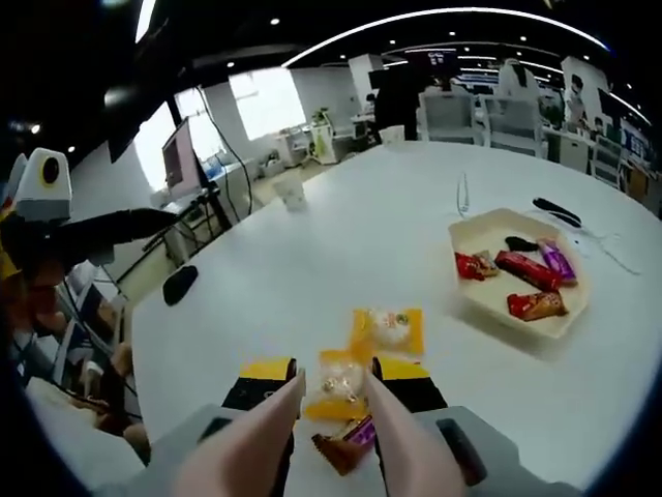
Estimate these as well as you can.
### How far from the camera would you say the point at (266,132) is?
4.137 m

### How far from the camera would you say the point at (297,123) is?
4.521 m

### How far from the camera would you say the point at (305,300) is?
0.264 m

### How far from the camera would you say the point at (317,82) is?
4.267 m

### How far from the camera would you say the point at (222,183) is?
1.719 m

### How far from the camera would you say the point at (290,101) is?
4.186 m

